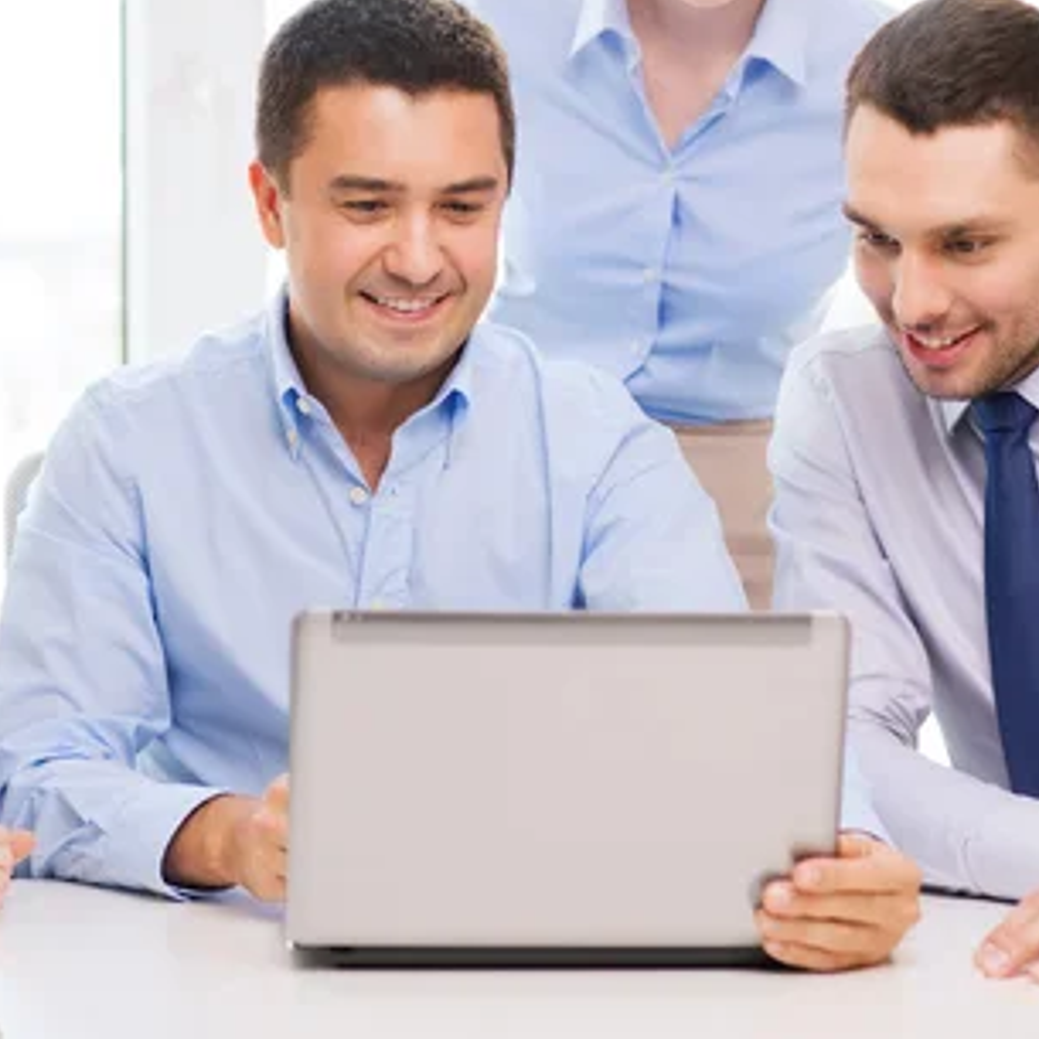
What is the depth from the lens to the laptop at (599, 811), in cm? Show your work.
Edges: (288, 789), (844, 789)
Real span across the view ~ 28.2 cm
Apparent span = 844 - 288 = 556 px
Focal length ~ 5770 px
Depth = focal length * real span / apparent span = 5770 * 28.2 / 556 = 292.7 cm
